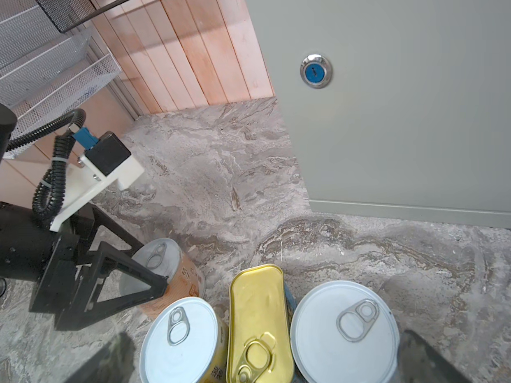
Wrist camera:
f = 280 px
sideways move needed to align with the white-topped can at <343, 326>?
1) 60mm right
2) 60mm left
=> 1) 60mm right
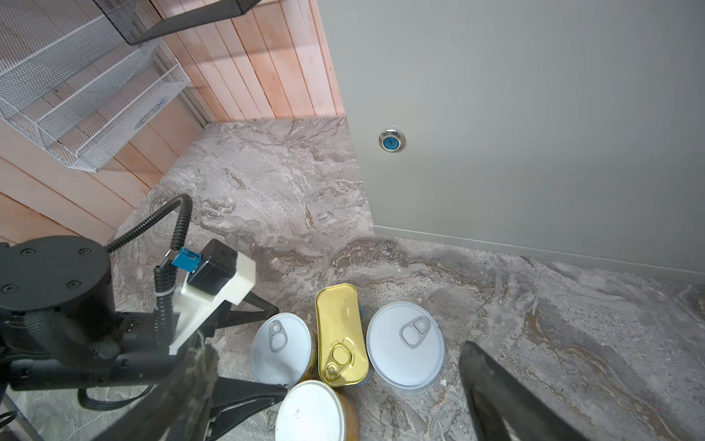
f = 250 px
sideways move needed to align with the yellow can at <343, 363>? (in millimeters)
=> 11mm right.
